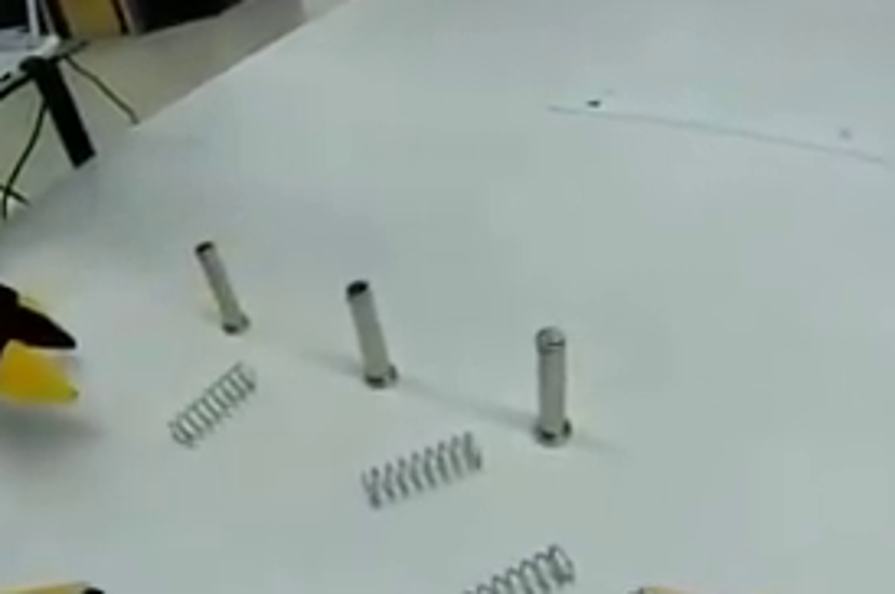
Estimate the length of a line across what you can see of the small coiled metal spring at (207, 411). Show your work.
Physical size ≈ 5.6 cm
Endpoints: (175, 440), (253, 371)
Apparent size = √((253 - 175)² + (440 - 371)²) = 104 px
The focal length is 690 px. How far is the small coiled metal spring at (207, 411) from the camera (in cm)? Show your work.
Distance from the camera = focal length · physical size / apparent size = 690 · 5.6 / 104 = 37.2 cm
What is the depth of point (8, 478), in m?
0.346
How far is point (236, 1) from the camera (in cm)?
473.1
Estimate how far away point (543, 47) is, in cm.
68.4
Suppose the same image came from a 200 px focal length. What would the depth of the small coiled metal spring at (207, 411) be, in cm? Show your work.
Distance from the camera = focal length · physical size / apparent size = 200 · 5.6 / 104 = 10.8 cm
